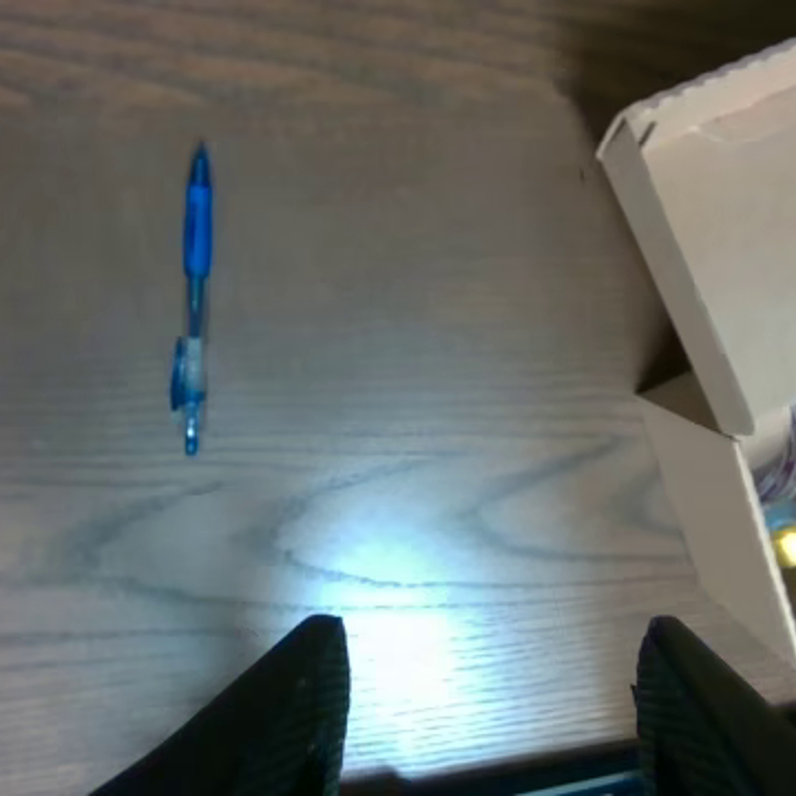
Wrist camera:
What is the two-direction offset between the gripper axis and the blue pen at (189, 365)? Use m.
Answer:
Left 0.143 m and down 0.065 m
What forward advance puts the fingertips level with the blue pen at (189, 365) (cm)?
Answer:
24.5 cm
